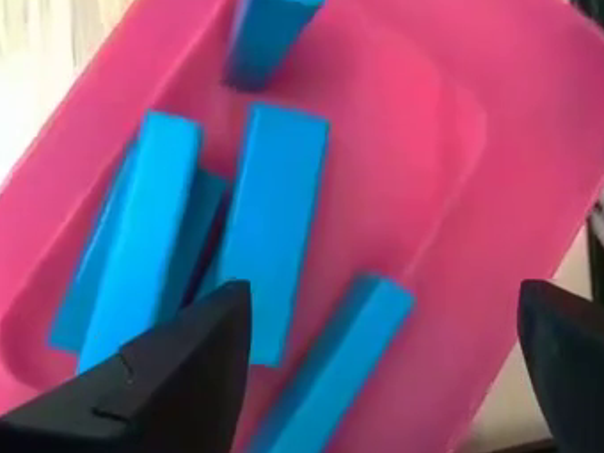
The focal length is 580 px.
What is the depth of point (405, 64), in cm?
21.4
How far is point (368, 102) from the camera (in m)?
0.21
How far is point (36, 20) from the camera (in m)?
0.18
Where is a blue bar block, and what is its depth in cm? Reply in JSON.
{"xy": [304, 420], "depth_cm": 17.6}
